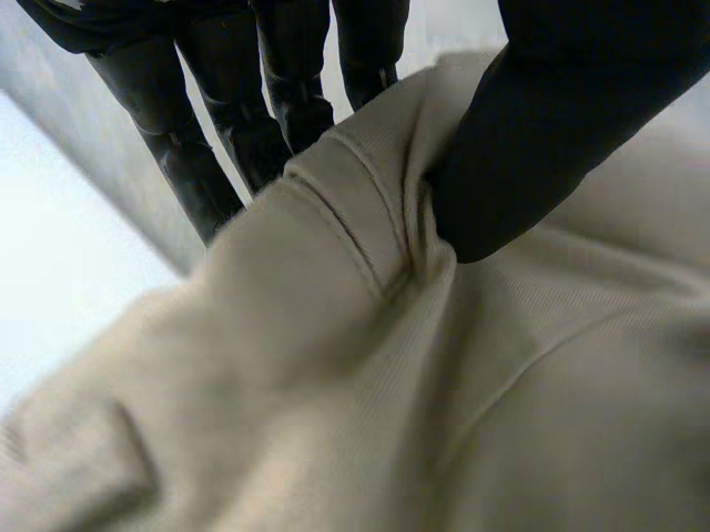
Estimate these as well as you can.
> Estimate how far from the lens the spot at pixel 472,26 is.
0.516m
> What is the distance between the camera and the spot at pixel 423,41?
0.526m
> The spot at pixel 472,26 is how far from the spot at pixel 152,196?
0.457m
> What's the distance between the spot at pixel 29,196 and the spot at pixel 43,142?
0.092m
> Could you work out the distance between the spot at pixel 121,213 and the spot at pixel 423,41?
0.448m
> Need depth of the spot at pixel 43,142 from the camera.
0.597m
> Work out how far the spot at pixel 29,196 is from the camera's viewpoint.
0.557m
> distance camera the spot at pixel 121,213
0.581m
